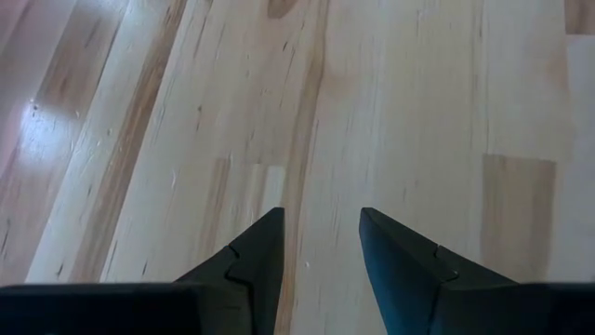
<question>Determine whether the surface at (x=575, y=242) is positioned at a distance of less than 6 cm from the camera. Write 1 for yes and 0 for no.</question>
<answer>0</answer>
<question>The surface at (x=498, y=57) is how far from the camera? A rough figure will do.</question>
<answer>15 cm from the camera.</answer>
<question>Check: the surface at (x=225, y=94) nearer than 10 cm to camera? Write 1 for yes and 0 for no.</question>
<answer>0</answer>
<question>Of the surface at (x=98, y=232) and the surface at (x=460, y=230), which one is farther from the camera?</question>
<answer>The surface at (x=98, y=232), it's more distant.</answer>
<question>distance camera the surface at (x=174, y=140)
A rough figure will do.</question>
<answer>The camera is 17 cm from the surface at (x=174, y=140).</answer>
